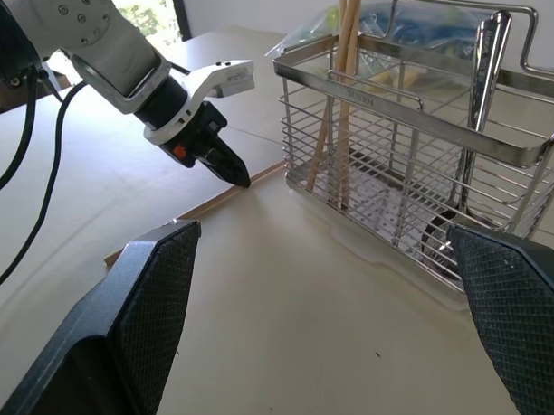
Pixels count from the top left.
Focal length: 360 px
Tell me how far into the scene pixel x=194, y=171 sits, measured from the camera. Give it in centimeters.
44.1 cm.
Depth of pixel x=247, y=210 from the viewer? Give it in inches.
14.7 in.
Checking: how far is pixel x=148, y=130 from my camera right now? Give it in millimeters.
331 mm.
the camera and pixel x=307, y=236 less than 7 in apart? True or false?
False.
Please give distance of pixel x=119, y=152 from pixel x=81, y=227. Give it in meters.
0.156 m.
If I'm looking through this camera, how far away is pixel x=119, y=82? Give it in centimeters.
28.5 cm.
